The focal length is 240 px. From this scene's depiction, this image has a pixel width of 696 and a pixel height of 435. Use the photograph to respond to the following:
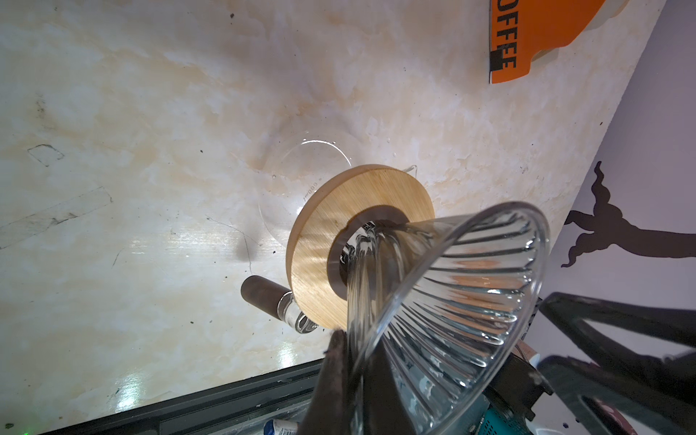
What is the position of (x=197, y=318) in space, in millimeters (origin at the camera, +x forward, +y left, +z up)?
(235, 150, -101)

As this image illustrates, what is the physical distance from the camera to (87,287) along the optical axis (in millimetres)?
187

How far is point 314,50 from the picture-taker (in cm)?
20.7

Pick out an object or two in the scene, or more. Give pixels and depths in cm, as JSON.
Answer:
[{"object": "orange coffee pack", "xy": [534, 34], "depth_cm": 25.2}, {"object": "wooden collar", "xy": [339, 226], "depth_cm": 13.2}]

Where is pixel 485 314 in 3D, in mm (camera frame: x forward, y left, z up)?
(135, -74, -56)

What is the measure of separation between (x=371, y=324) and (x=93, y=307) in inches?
9.67

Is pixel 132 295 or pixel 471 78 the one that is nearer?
pixel 132 295

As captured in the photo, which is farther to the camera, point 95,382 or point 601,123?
point 601,123

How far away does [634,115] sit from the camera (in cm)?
53.1

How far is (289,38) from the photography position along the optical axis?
19.5 cm

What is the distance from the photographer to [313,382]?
1.113 feet

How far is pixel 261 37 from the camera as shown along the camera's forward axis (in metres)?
0.186

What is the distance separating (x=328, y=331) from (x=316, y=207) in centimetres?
25.3

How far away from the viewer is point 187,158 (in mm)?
190

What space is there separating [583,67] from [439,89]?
1.059 feet

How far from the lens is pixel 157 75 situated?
0.546ft

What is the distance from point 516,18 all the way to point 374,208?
0.911 ft

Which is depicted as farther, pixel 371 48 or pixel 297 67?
pixel 371 48
